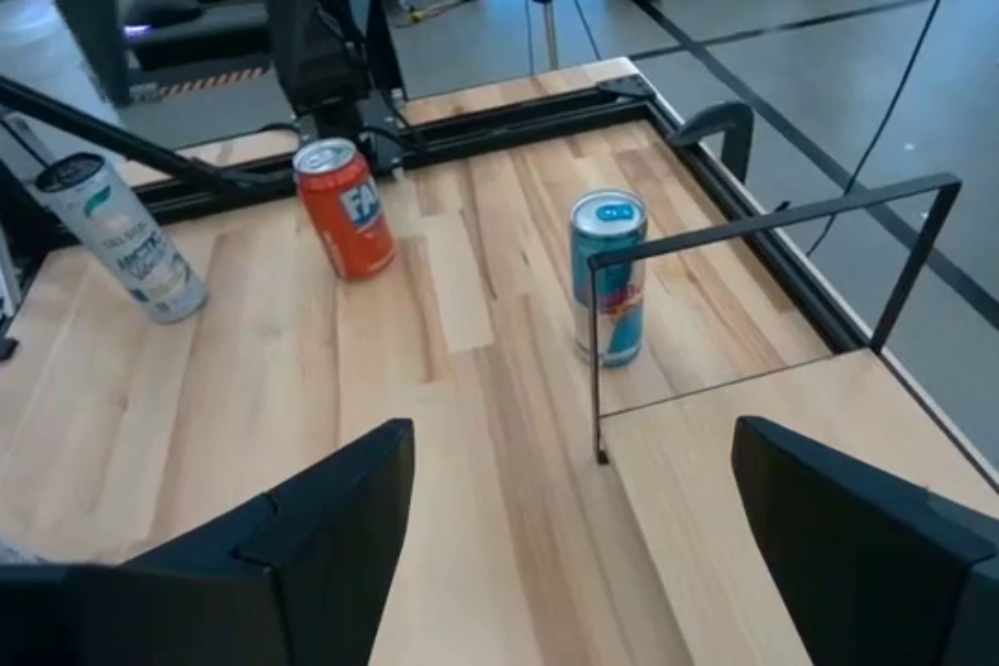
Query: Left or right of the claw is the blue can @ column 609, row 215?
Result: right
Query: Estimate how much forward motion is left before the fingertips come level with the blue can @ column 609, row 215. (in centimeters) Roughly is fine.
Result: 31 centimetres
